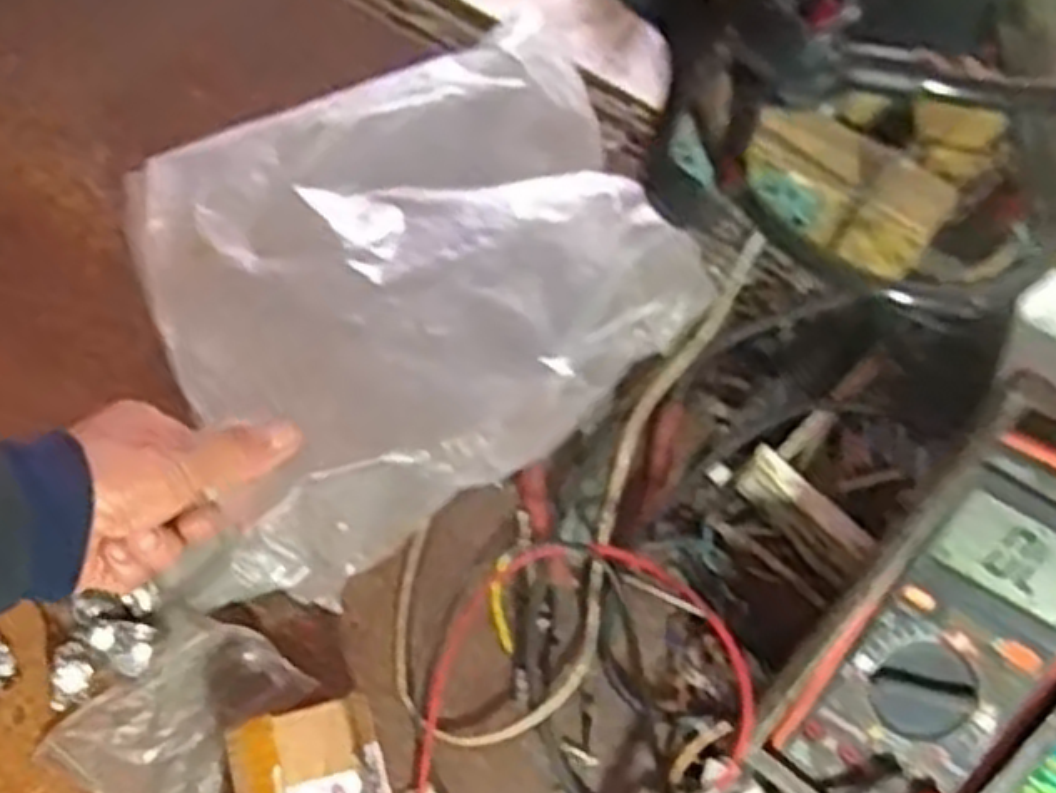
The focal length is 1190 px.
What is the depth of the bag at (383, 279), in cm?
59.7
